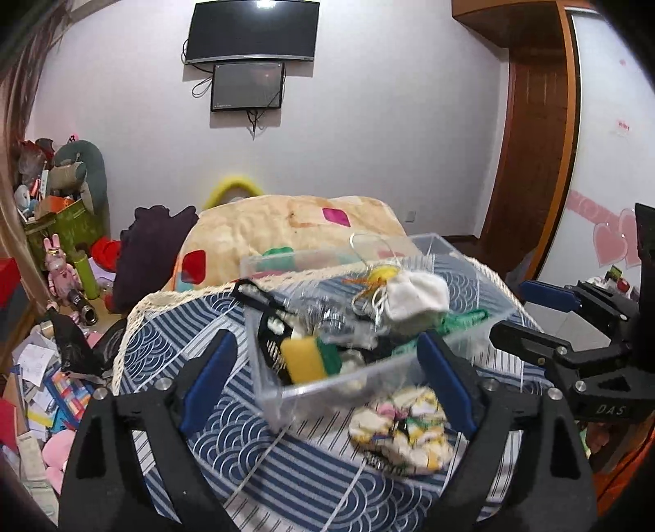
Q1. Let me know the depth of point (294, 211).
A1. Depth: 75.5 cm.

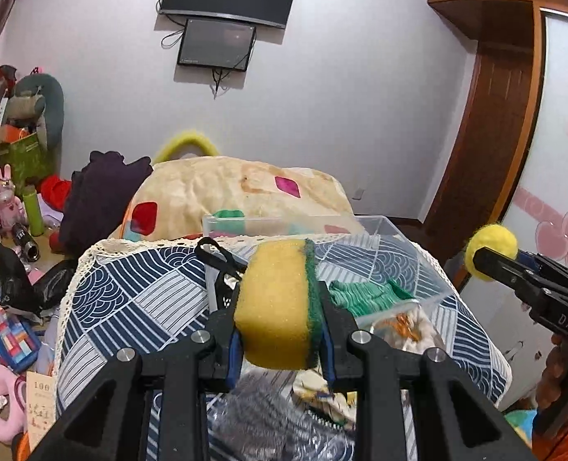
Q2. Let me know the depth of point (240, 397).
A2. Depth: 17.1 cm.

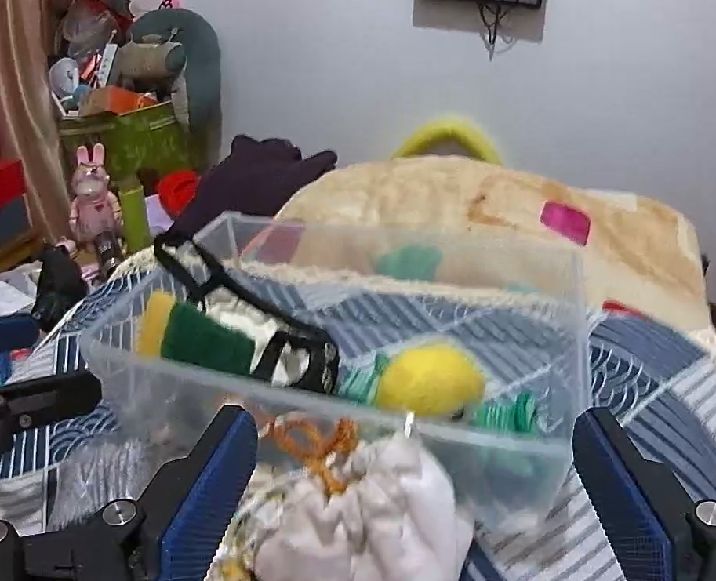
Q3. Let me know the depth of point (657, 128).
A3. Depth: 123.2 cm.

